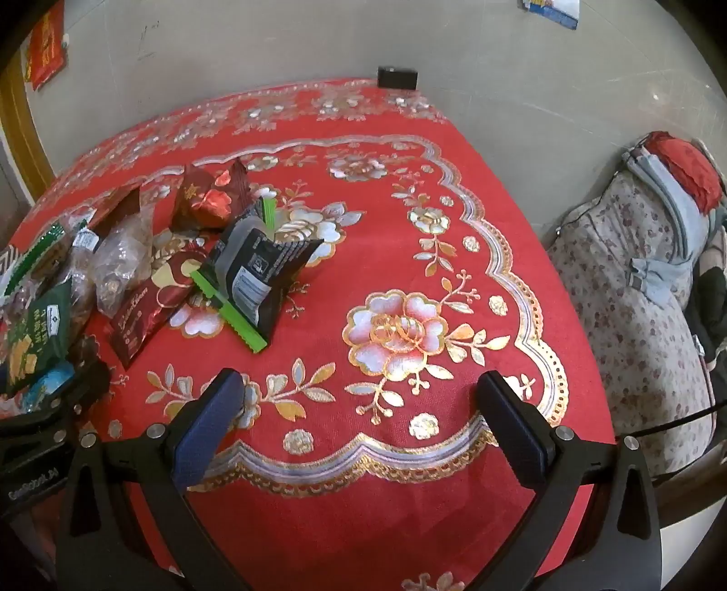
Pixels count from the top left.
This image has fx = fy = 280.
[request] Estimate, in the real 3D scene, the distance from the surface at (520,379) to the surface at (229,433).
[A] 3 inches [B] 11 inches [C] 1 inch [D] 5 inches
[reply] D
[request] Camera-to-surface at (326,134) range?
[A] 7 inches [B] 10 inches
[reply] B
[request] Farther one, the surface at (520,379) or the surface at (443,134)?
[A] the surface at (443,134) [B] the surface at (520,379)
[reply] A
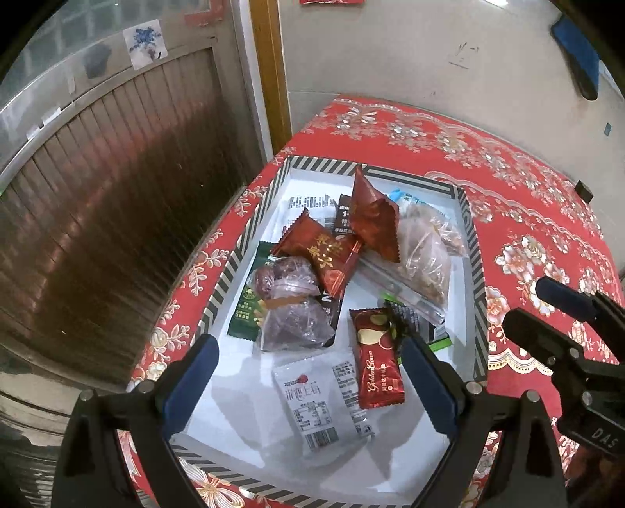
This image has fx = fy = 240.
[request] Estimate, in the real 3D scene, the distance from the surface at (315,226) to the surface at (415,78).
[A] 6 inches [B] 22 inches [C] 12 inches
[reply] B
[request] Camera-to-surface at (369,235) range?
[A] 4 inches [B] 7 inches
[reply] B
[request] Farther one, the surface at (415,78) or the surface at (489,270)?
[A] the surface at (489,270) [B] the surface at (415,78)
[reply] B
